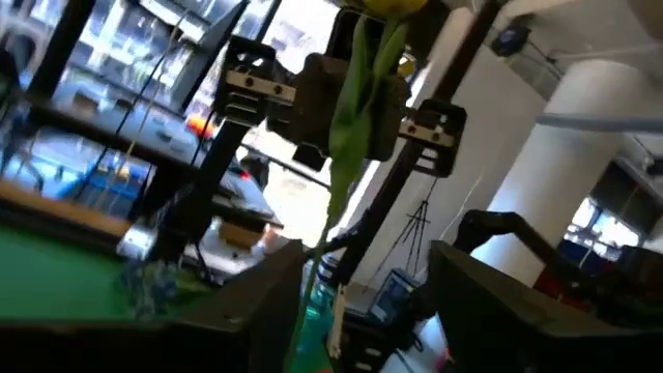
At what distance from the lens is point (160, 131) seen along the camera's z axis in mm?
1040

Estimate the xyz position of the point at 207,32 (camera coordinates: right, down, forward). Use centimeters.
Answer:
(-39.2, -48.7, 103.0)

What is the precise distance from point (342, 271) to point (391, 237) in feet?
9.960

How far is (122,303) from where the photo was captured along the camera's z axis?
0.505m

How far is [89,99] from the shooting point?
0.948 m

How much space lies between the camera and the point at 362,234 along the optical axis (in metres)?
0.755

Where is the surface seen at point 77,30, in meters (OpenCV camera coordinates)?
(-0.648, -0.402, 0.835)

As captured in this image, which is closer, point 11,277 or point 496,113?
point 11,277

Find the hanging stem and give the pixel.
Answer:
(337, 195)

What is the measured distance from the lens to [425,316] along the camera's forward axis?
0.875 meters

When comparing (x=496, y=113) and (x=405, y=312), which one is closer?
(x=405, y=312)

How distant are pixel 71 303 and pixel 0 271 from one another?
0.098 m

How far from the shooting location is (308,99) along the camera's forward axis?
215 mm

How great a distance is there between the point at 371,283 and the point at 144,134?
3.232m

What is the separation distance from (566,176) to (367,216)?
3049 mm

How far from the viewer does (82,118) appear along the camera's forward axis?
0.830 m

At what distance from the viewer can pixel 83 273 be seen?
520 millimetres

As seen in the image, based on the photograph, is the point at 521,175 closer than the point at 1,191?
No
